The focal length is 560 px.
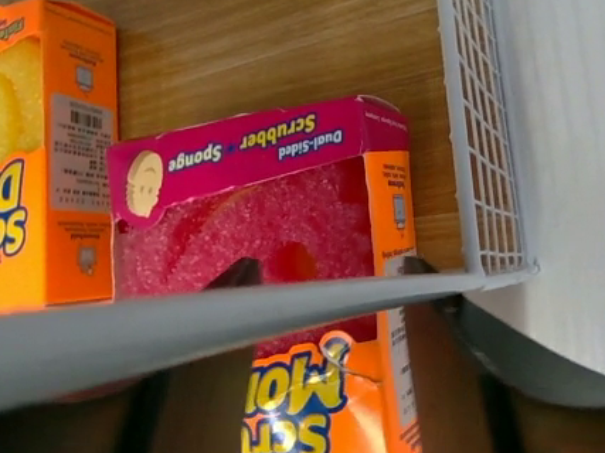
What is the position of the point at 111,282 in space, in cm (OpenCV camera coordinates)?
(-8.4, 2.4, 25.4)

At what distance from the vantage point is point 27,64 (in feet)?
0.79

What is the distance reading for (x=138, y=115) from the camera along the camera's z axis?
0.27 metres

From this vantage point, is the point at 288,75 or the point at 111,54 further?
the point at 111,54

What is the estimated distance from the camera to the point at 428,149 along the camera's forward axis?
0.20m

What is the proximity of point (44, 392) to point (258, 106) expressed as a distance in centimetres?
20.1

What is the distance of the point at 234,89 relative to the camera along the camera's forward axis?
0.796 ft

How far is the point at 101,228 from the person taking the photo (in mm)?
252

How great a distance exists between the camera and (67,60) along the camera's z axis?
24.6cm

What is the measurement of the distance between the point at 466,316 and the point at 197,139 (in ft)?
0.40

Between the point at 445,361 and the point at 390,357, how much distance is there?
0.268ft

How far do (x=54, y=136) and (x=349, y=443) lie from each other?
0.17 metres

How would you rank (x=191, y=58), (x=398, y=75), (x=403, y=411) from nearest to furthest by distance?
(x=403, y=411), (x=398, y=75), (x=191, y=58)

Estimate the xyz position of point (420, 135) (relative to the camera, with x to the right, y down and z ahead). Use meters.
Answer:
(0.043, -0.033, 0.199)

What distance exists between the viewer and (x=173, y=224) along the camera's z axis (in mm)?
193

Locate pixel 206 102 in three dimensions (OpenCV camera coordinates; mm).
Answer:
(-43, -56, 249)

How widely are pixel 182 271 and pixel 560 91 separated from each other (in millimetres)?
143

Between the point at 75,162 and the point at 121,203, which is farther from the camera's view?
the point at 75,162

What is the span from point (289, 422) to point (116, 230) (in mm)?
94

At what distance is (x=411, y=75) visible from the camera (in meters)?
0.20

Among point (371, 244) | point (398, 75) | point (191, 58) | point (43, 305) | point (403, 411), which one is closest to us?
point (371, 244)

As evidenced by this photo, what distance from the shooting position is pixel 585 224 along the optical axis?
0.591ft

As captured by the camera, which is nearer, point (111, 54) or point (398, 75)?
point (398, 75)
